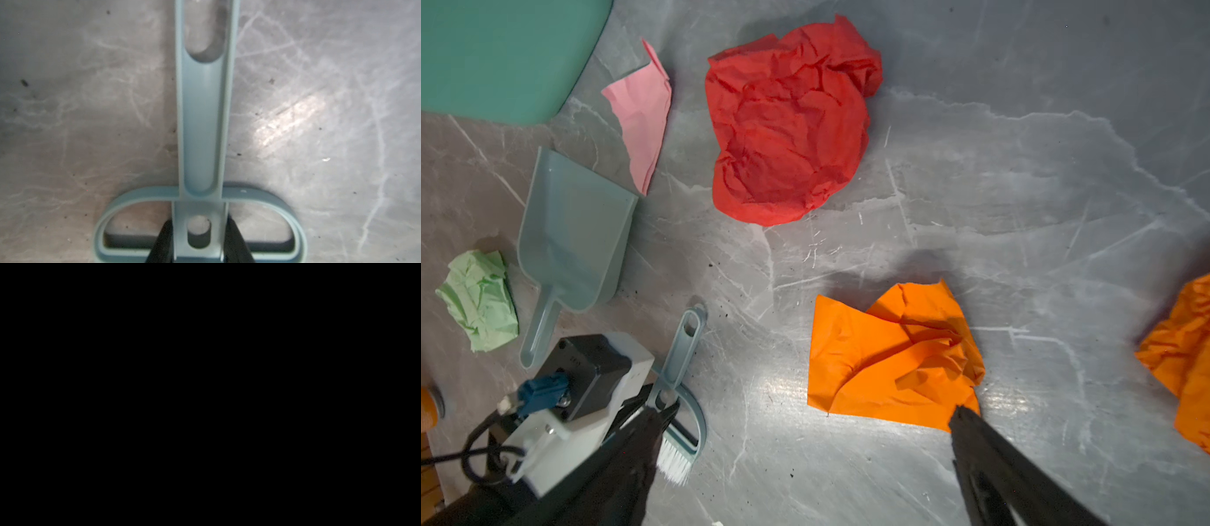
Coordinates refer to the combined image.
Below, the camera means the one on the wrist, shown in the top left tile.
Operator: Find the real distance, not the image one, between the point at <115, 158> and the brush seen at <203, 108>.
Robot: In the real scene, the point at <115, 158> and the brush seen at <203, 108> are separated by 0.046 m, point to point.
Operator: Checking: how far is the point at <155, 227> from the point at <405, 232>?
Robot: A straight line from the point at <155, 227> to the point at <405, 232> would be 0.129 m long.
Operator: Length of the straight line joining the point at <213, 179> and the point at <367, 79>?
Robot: Between the point at <213, 179> and the point at <367, 79>, the distance is 0.068 m.
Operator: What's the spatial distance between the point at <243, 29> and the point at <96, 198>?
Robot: The distance separating the point at <243, 29> and the point at <96, 198> is roughly 0.097 m.
